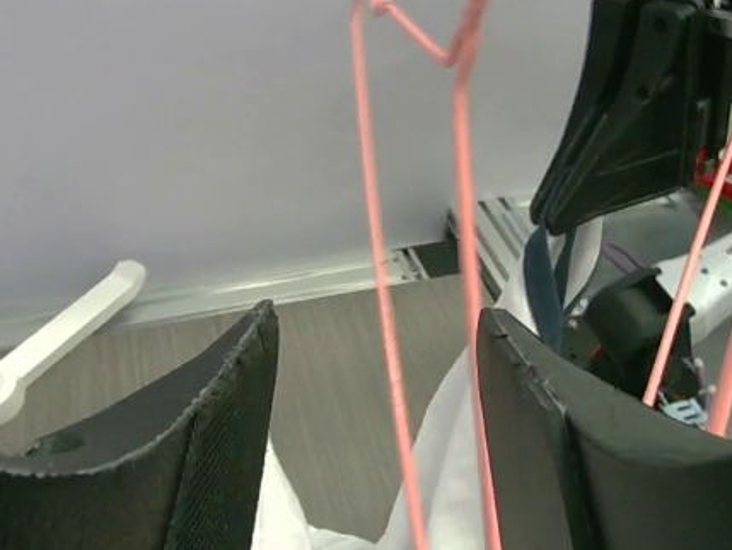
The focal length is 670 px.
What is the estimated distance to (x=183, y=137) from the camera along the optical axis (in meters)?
0.666

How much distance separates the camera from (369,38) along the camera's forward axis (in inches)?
25.54

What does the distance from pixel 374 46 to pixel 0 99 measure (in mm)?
344

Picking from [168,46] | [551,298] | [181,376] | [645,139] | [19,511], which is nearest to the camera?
[19,511]

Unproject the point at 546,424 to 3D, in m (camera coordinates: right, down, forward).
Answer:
(0.023, 0.019, 0.085)

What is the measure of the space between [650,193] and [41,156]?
545mm

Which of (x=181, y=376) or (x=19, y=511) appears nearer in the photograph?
(x=19, y=511)

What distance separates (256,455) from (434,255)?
0.707 metres

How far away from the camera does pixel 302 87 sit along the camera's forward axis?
0.668 m

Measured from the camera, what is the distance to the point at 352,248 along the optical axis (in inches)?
33.23

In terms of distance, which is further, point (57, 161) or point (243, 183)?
point (243, 183)

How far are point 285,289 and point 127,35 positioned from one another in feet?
1.040

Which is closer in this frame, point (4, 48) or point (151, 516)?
point (151, 516)

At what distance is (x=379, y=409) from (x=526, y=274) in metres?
0.324

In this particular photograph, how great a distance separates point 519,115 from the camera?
78.3 cm

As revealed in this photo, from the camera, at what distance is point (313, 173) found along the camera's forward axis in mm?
748

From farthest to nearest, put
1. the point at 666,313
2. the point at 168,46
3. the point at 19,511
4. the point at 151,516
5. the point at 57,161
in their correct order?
the point at 57,161
the point at 168,46
the point at 666,313
the point at 151,516
the point at 19,511

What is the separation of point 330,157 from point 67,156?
0.264 m

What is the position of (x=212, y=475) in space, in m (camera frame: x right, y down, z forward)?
(-0.021, 0.027, 0.093)

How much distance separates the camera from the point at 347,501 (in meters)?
0.577

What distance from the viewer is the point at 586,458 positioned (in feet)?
0.229

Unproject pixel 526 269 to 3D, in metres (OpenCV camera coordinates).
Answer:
(0.085, -0.003, 0.353)

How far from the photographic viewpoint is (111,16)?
564mm
